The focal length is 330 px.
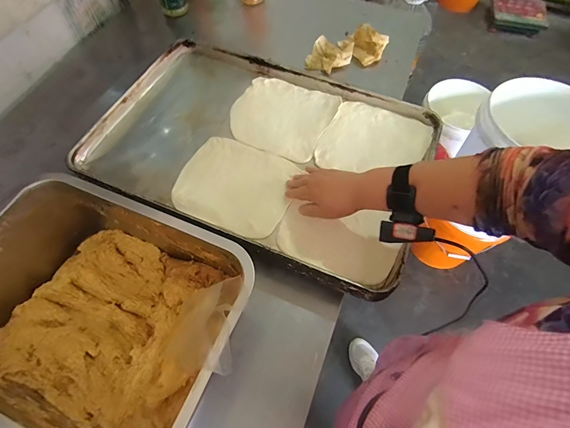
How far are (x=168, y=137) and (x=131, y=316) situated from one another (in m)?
0.323

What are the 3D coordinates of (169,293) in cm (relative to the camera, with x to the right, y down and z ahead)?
(-15.8, 10.9, 45.5)

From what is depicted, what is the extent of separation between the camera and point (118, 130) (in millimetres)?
625

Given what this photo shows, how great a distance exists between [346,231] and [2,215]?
1.607 feet

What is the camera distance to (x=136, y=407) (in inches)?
15.48

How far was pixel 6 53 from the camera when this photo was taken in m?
0.720

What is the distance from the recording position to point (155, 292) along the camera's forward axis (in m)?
0.490

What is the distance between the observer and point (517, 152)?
344 mm

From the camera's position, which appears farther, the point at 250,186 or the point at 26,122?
the point at 26,122

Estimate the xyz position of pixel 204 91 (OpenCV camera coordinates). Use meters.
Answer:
(-0.172, -0.261, 0.712)

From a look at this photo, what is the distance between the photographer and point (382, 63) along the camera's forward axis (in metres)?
0.828

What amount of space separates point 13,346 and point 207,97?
53.5 centimetres

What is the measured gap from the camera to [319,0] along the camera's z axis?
1.045m

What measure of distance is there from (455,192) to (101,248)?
19.99 inches

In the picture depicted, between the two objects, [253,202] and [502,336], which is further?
[253,202]

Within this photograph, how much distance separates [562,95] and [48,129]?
1.290 m

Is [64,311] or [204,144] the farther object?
[204,144]

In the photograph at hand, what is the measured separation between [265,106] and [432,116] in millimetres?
335

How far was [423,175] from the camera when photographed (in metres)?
0.412

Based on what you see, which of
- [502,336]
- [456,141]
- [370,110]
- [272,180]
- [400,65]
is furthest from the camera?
[456,141]

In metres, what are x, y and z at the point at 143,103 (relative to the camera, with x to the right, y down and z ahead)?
(-0.279, -0.218, 0.656)

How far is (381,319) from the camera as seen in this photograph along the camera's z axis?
1.315 metres

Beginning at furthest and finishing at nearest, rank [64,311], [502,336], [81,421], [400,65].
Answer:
1. [400,65]
2. [64,311]
3. [81,421]
4. [502,336]
